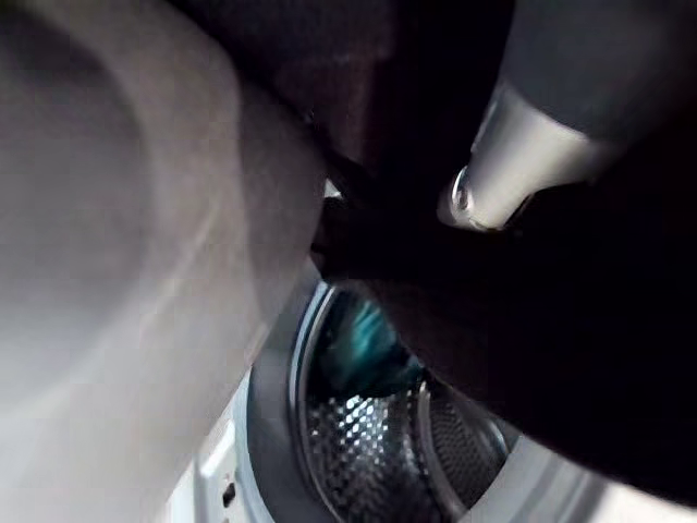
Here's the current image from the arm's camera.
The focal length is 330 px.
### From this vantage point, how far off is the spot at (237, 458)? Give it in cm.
37.6

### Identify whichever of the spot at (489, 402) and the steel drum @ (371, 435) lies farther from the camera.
steel drum @ (371, 435)

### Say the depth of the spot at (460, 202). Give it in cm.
7.6

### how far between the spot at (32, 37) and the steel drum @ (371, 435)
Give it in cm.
52.0

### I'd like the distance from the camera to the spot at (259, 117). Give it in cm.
8.7

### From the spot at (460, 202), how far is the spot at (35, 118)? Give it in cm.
9.4

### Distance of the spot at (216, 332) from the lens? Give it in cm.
8.2

